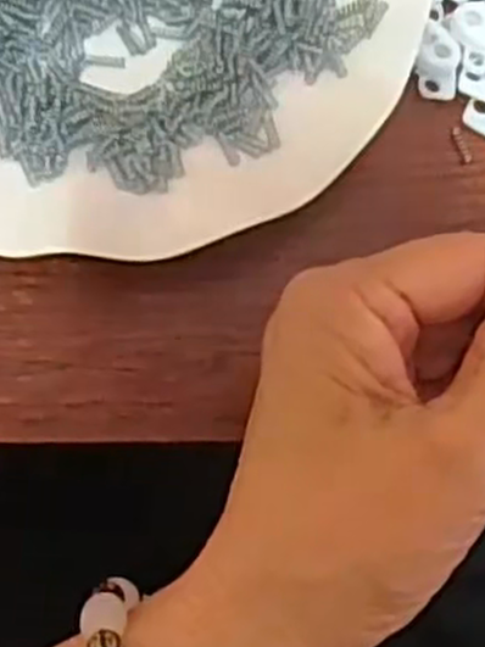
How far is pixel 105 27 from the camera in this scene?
0.300 m

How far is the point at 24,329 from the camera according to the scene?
28.5 cm

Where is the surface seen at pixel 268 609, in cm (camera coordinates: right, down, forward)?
(0.5, 5.9, 20.0)

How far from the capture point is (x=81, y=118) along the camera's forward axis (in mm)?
287

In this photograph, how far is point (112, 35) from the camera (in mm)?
299

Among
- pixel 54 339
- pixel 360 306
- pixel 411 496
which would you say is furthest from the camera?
pixel 54 339

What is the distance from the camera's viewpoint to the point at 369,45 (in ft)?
0.955

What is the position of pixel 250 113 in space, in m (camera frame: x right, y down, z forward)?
(0.002, -0.064, 0.290)

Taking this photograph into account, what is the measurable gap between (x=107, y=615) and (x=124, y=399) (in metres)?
0.076

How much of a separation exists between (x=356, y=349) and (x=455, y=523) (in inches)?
1.70

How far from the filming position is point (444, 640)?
407mm

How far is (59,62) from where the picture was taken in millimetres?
293

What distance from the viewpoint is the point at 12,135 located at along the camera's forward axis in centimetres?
28.3

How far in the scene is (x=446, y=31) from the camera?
0.304m

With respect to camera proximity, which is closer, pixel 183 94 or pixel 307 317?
pixel 307 317

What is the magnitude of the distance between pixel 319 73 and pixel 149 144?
5.6 centimetres

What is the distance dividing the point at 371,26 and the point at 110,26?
0.267 ft

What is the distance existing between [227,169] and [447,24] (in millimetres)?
88

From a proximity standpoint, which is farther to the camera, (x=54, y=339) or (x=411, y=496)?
(x=54, y=339)

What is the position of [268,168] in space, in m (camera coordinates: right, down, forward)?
(0.008, -0.046, 0.282)

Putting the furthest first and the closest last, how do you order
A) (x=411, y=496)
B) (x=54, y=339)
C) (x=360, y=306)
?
1. (x=54, y=339)
2. (x=360, y=306)
3. (x=411, y=496)

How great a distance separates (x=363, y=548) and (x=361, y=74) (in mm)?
154
